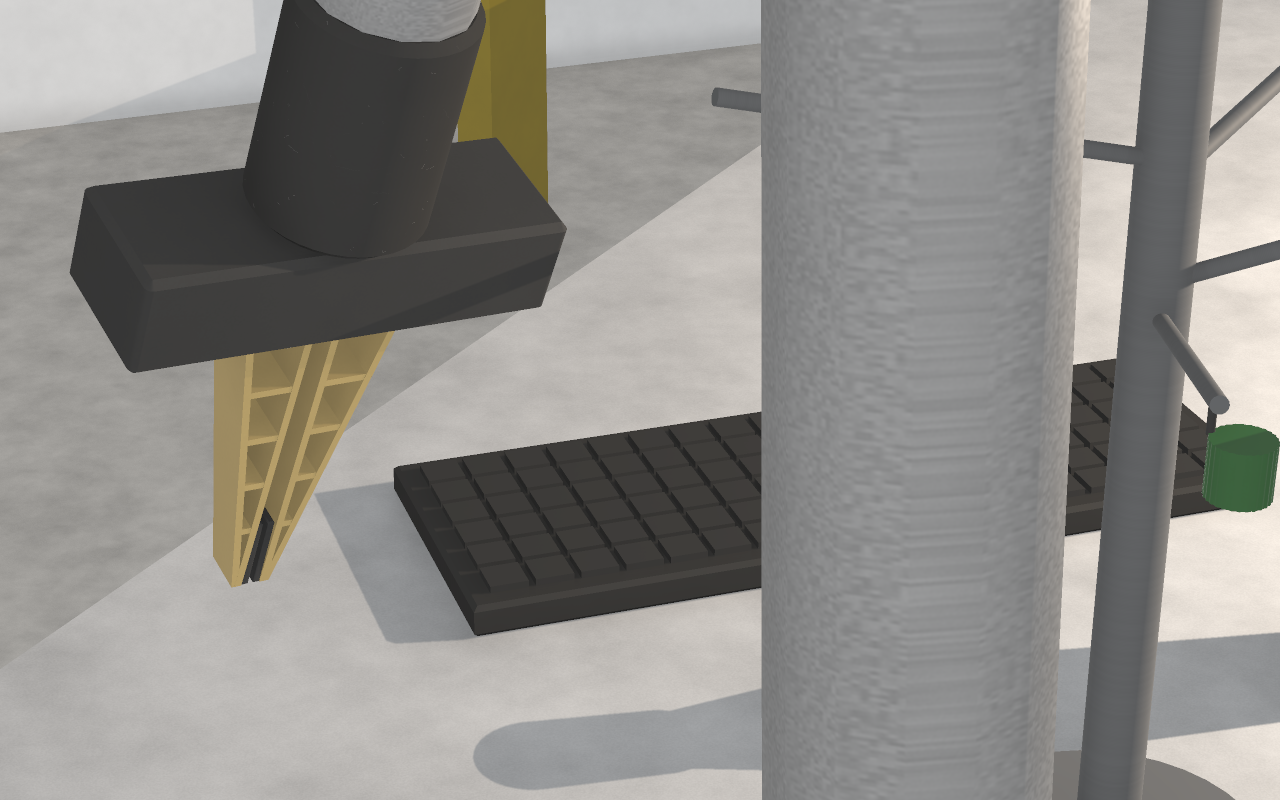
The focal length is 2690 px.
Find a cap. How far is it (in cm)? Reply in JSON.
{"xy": [1240, 468], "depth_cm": 73.6}
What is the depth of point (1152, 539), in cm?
85.9
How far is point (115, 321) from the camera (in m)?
0.772
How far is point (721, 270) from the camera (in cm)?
139.9
